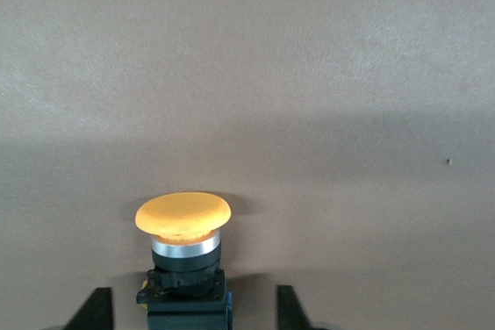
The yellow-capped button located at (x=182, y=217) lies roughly 5.2 centimetres from the fingertips.
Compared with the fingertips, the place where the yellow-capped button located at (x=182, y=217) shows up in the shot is higher.
